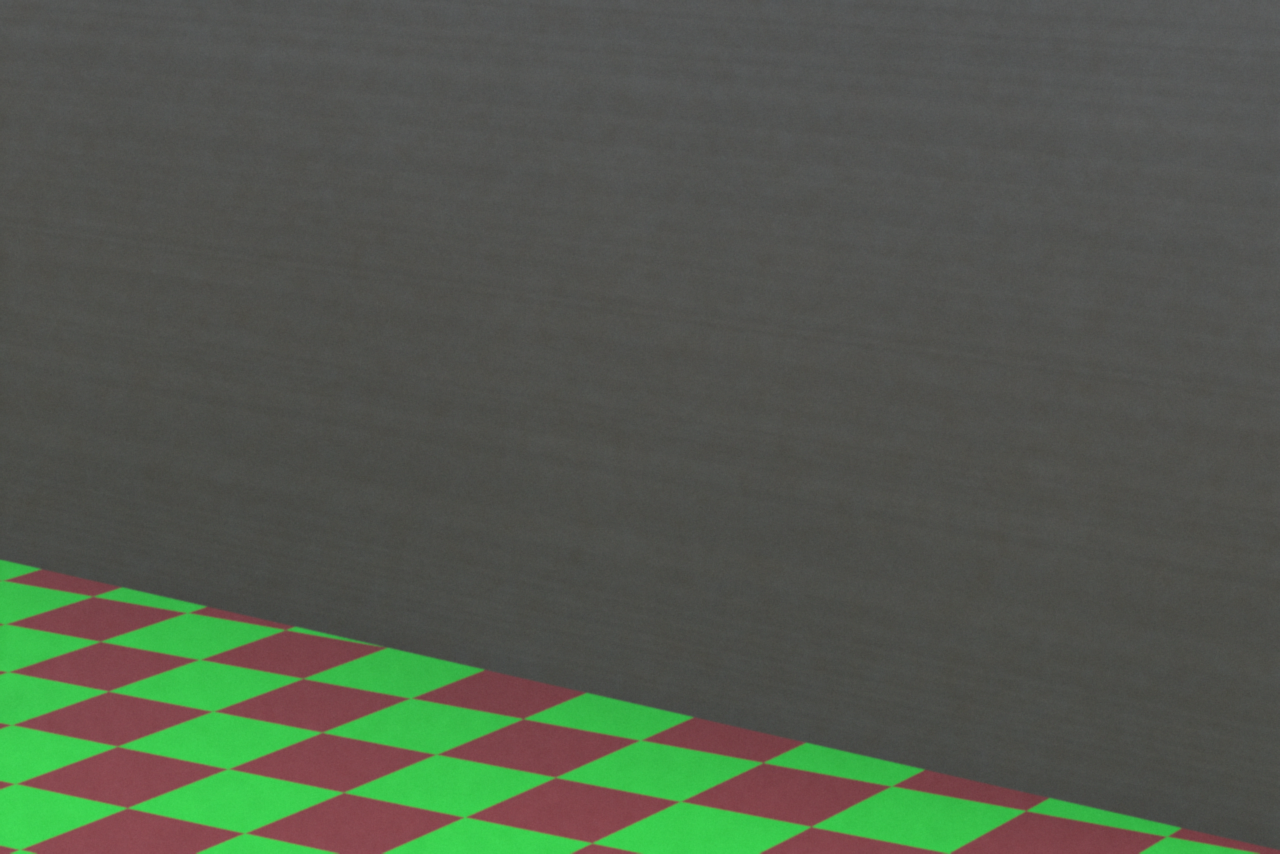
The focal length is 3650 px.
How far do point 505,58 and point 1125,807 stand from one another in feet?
0.380

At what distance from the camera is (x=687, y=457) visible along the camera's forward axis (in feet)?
1.388

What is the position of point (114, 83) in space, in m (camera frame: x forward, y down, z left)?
(0.478, -0.045, 0.069)

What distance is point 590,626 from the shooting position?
438 mm

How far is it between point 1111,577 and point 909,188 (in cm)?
4.7

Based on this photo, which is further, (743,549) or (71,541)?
(71,541)

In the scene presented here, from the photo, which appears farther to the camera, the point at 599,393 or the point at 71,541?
the point at 71,541

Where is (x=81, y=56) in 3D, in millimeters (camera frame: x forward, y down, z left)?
(481, -49, 74)

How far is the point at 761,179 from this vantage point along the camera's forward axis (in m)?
0.409

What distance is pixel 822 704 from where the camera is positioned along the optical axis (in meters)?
0.416

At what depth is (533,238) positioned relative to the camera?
433 millimetres

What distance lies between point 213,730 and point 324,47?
87 mm

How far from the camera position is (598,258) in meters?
0.427

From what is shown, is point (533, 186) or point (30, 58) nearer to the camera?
point (533, 186)

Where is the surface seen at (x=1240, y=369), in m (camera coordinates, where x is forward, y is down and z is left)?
(0.371, -0.006, -0.061)

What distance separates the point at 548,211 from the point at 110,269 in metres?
0.080

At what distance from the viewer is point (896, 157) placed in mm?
396

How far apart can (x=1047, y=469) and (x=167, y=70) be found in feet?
0.465

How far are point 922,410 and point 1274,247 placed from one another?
4.9cm

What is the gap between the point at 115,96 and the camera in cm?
47.8

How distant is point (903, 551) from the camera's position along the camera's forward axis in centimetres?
40.4

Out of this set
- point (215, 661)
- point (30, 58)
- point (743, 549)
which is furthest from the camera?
point (30, 58)

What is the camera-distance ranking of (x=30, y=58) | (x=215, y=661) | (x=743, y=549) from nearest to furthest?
(x=743, y=549)
(x=215, y=661)
(x=30, y=58)
